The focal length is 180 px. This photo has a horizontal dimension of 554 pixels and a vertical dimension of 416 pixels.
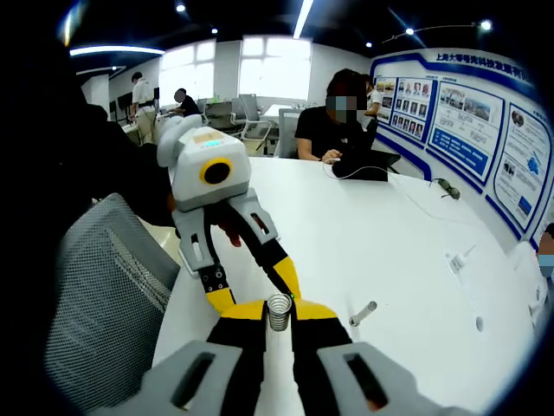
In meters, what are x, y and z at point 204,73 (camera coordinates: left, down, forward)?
(1.860, -3.491, 3.220)

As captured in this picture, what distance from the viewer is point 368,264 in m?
0.295

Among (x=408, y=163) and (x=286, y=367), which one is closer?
(x=286, y=367)

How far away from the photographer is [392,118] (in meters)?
2.697

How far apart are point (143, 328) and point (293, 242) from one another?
0.975 feet

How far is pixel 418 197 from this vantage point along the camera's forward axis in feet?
1.760

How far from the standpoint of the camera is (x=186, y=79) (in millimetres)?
3232

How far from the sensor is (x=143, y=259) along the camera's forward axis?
0.685ft

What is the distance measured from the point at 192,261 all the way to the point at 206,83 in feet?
16.181

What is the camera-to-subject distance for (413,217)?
1.396ft

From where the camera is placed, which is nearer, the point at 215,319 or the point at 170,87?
the point at 215,319

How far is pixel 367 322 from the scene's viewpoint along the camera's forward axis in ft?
0.679

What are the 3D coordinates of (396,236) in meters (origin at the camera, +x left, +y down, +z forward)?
(-0.269, 0.050, 0.361)

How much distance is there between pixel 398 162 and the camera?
2.731 m

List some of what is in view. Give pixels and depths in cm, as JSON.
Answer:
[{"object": "pin", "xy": [363, 311], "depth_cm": 18.4}, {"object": "spring", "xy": [279, 313], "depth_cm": 10.8}]

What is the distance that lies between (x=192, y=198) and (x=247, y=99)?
2.378 m

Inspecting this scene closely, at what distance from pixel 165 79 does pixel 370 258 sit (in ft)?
18.432

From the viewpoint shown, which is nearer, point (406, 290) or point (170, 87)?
point (406, 290)
